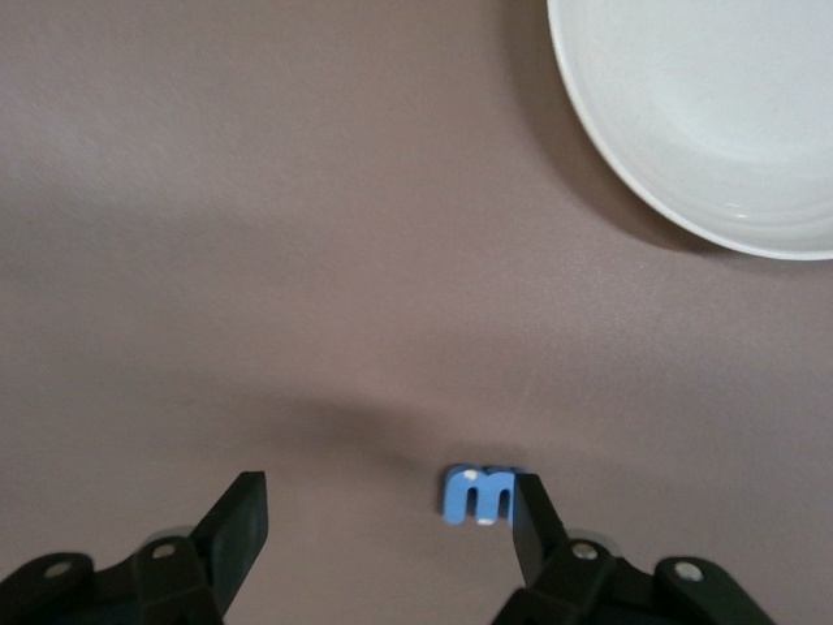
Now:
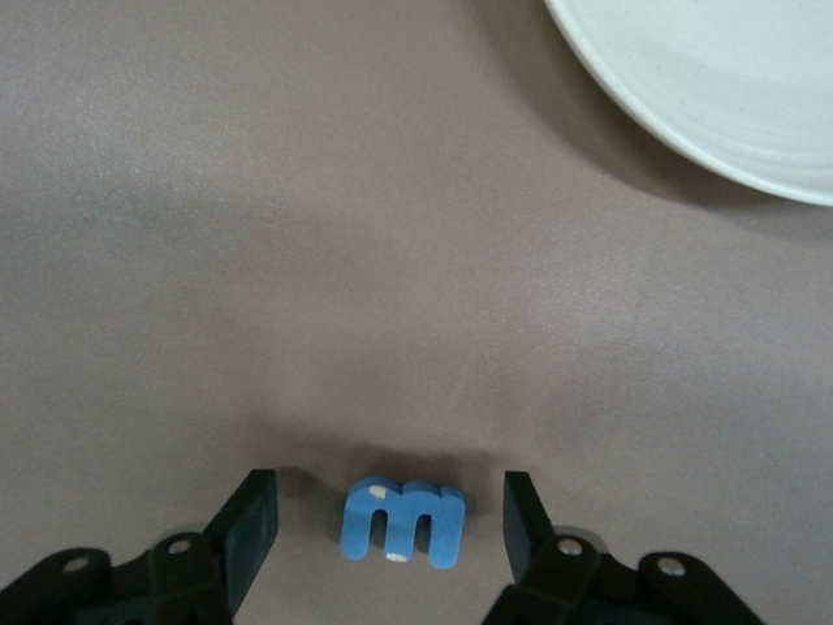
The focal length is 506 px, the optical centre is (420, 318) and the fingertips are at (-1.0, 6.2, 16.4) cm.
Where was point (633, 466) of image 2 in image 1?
[655, 448]
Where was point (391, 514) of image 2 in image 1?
[480, 490]
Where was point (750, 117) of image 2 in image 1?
[730, 190]
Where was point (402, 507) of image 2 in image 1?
[489, 484]
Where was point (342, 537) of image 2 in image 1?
[445, 509]
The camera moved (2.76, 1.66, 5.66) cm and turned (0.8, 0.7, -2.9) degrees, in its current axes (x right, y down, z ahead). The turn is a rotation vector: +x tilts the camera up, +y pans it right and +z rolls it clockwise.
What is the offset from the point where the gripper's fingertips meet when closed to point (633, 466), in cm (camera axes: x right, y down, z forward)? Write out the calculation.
Same point in image 1: (655, 448)
Lens distortion: small
Corrected for the turn = (655, 448) rotated by (-0.8, -0.7, 2.9) degrees = (641, 466)
Shift in x = 641 - 633 = 8 px, too small to triangulate
Depth by eye: about 16.2 cm
Right of the camera = (x - centre x) * depth / focal length = (633 - 420) * 16.2 / 506 = 6.8 cm
Down from the camera = (y - centre y) * depth / focal length = (466 - 318) * 16.2 / 506 = 4.7 cm
Offset = (right, down, depth) - fingertips = (6.8, 4.7, 16.2) - (-1.0, 6.2, 16.4) = (7.8, -1.5, -0.2) cm
Is that point where the fingertips would close? no
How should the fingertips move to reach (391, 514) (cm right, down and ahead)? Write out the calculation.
Same point in image 1: (480, 490)
Lens distortion: small
Corrected for the turn = (480, 490) rotated by (-0.8, -0.7, 2.9) degrees = (465, 500)
Shift in x = 465 - 391 = 74 px
Pixels from centre = 465 - 420 = 45 px
Depth = (focal length * move right - pixels from centre * move ahead) / shift = (506 * 2.76 - 45 * 5.66) / 74 = (1396.56 - 254.7) / 74 = 1141.86 / 74 = 15.4 cm
Right of the camera = (x - centre x) * depth / focal length = (391 - 420) * 15.4 / 506 = -0.9 cm
Down from the camera = (y - centre y) * depth / focal length = (514 - 318) * 15.4 / 506 = 6.0 cm
Offset = (right, down, depth) - fingertips = (-0.9, 6.0, 15.4) - (-1.0, 6.2, 16.4) = (0.1, -0.2, -1.0) cm
Is that point where the fingertips would close? yes
